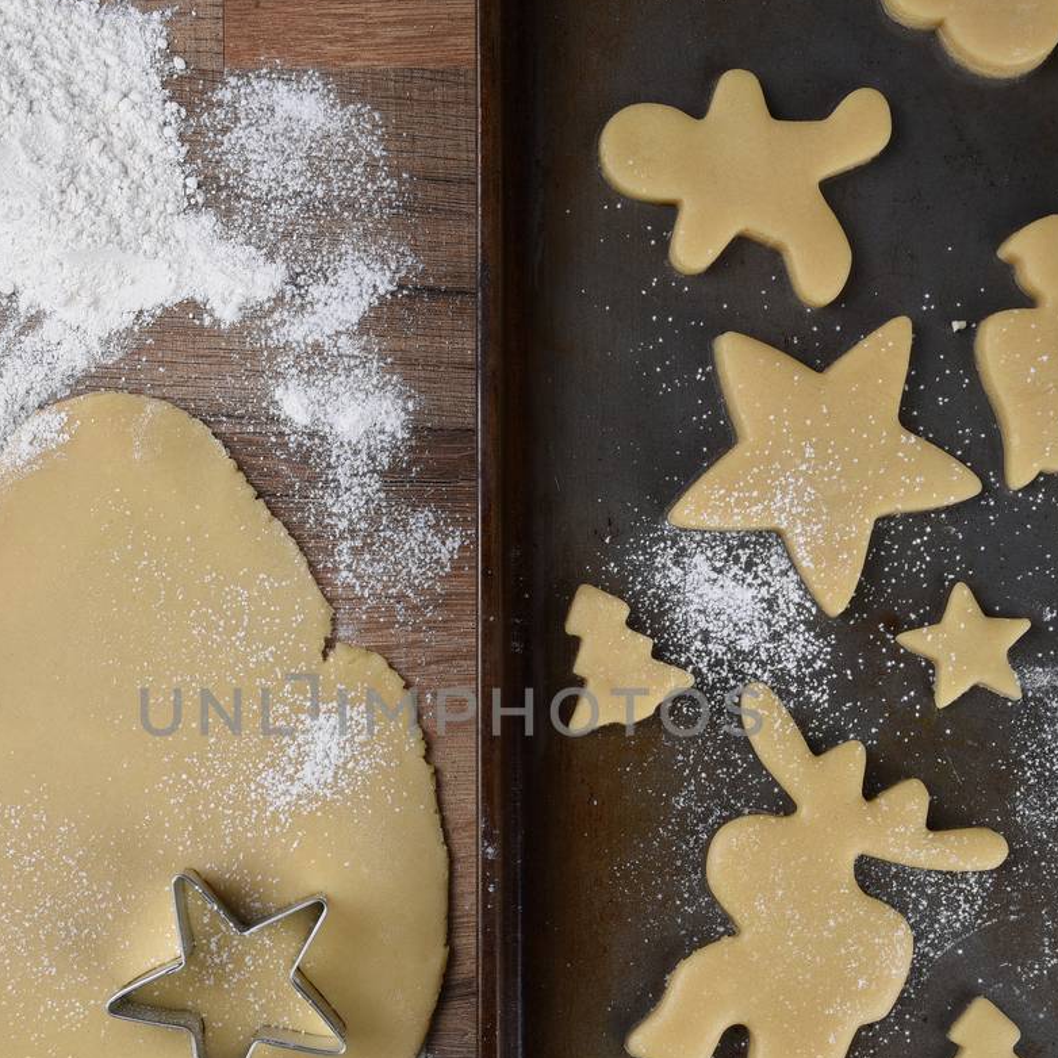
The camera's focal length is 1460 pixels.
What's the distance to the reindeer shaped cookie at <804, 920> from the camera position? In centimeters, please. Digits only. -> 34.2
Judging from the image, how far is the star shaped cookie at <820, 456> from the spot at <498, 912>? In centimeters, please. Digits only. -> 13.0
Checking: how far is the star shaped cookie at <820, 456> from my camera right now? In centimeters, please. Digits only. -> 34.2
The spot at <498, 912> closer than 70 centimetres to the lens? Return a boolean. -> true
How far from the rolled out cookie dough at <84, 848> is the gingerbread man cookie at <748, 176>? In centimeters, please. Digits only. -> 22.3
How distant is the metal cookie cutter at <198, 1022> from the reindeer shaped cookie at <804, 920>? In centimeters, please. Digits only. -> 14.4
